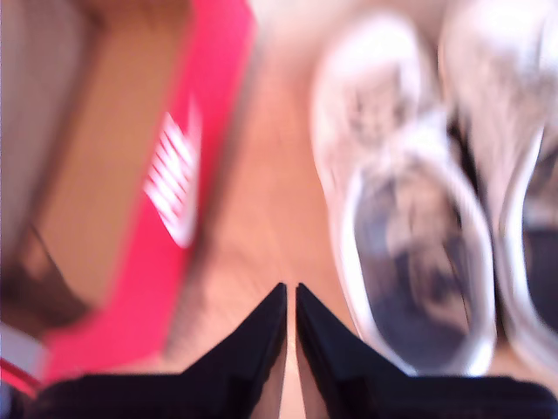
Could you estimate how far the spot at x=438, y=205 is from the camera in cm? 24.1
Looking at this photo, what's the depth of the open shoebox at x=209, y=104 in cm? 31.7
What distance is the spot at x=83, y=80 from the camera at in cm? 45.2
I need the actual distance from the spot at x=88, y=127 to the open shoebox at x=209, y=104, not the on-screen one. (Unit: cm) 19.5
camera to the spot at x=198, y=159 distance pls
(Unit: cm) 31.9
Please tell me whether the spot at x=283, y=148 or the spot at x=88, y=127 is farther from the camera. spot at x=88, y=127
